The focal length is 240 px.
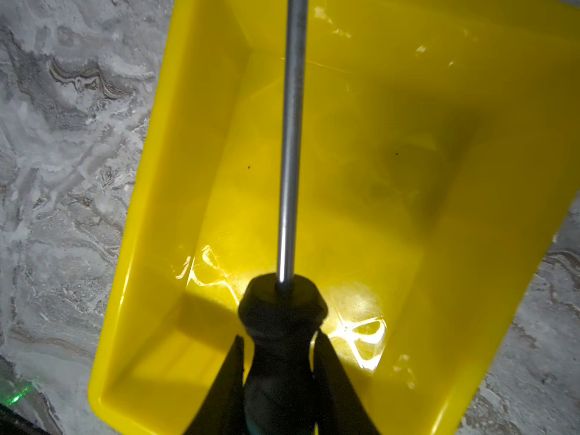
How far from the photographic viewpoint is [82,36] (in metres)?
0.195

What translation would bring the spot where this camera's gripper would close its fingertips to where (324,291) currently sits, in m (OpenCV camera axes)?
(0.030, 0.003, 0.087)

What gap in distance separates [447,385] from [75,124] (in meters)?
0.309

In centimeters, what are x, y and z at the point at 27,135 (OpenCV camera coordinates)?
(-24.2, -7.1, 21.4)

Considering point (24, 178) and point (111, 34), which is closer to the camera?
point (111, 34)

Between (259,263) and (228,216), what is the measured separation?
0.041 m

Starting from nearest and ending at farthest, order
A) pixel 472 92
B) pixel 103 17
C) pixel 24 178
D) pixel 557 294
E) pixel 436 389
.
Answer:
pixel 436 389 < pixel 472 92 < pixel 557 294 < pixel 103 17 < pixel 24 178

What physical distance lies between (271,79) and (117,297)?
0.520 ft

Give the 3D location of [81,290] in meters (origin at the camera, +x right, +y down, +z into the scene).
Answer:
(-0.195, 0.064, 0.222)

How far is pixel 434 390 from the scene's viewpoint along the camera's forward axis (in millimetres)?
115

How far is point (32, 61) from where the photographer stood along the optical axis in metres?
0.205

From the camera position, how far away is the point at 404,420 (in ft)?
0.420

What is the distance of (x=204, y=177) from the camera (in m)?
0.166

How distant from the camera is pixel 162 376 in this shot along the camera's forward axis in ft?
0.537

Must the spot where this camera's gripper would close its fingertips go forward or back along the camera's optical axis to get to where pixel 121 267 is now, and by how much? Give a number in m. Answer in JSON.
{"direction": "forward", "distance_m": 0.030}

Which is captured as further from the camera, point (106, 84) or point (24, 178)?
point (24, 178)

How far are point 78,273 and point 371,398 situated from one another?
0.266 metres

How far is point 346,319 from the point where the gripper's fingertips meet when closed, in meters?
0.100

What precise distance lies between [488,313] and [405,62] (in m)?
0.118

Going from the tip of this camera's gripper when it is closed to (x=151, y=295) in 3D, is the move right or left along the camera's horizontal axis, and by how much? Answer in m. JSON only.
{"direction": "left", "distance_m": 0.083}

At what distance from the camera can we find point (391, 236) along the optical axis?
17.2cm

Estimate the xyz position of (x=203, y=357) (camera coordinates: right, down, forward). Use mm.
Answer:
(-67, 102, 190)

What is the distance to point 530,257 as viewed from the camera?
97 mm

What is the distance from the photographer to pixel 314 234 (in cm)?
17.9

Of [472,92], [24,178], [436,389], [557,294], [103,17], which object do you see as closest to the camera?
[436,389]

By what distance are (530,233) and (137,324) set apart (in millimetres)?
201

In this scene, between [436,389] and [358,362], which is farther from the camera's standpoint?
[358,362]
